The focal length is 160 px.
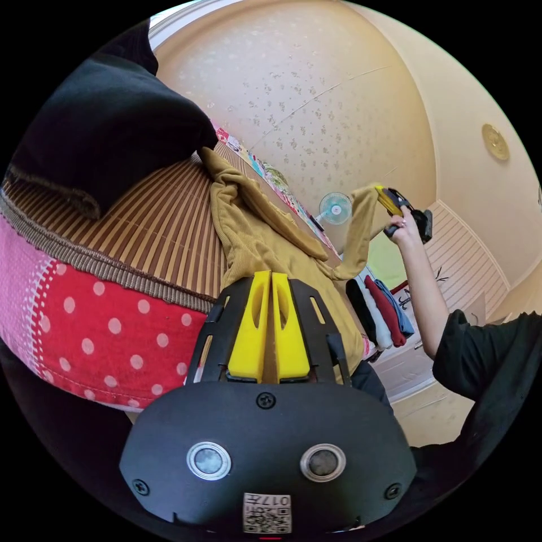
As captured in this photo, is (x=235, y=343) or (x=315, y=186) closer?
(x=235, y=343)

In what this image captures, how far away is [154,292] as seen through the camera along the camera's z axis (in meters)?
0.092

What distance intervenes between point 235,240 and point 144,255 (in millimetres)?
102

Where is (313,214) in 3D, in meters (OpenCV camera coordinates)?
(0.531, -0.827, 1.995)

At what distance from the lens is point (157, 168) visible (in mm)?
167

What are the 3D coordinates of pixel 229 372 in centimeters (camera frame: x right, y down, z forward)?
(-1.9, 4.3, 6.1)

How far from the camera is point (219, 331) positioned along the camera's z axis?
76mm

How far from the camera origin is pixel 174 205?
0.517 ft

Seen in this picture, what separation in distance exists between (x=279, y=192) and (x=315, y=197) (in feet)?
3.083

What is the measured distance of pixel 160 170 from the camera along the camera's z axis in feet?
0.579

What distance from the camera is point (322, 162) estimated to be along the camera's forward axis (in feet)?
5.007

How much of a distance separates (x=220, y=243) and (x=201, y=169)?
0.224 m

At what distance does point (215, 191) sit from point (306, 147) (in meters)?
1.779

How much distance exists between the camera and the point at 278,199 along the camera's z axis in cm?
88.3

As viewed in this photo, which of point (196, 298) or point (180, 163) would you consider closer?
point (196, 298)

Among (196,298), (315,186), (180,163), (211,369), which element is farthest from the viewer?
(315,186)

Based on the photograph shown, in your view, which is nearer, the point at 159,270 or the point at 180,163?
the point at 159,270

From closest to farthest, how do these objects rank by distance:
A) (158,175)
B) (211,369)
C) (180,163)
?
(211,369)
(158,175)
(180,163)

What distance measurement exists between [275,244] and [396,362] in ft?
8.242

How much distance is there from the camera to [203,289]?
13.2 centimetres

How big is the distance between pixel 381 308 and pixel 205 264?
896 millimetres

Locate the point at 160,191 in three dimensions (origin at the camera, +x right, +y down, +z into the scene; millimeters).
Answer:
(-141, -106, 151)

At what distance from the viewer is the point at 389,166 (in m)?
1.540
